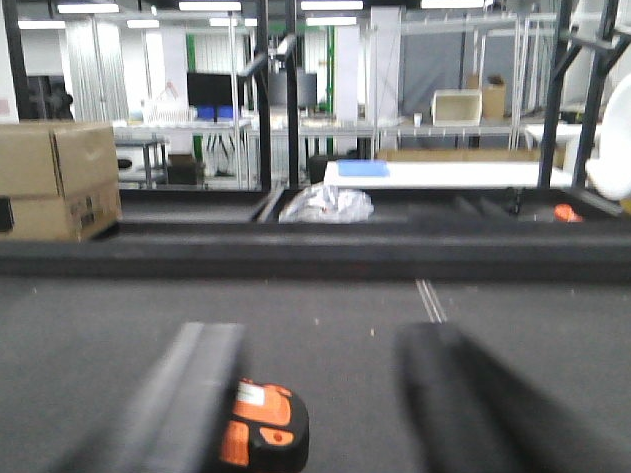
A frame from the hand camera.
What distance is the spot at pixel <98, 311> from the camera at? 87.4 cm
How far into the scene is the spot at pixel <97, 234>, counting from the camera? 117.2 cm
I wonder if the spot at pixel <400, 172> is further away from the camera than the spot at pixel <607, 23>. yes
What's the distance to the spot at pixel <420, 222> from the camera position? 118.7 cm
So how far away from us is the spot at pixel <136, 259> in this picture? 100.1 cm
Range to the spot at pixel <112, 264>? 100.8 cm
The spot at pixel <97, 234> from the spot at pixel <400, 172>, distance? 160.5 cm
